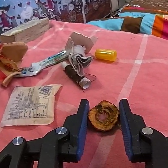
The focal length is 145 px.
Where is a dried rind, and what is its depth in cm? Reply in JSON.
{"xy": [103, 118], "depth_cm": 11.0}
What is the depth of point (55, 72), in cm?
18.9
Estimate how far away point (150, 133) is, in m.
0.071
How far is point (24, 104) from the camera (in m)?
0.136
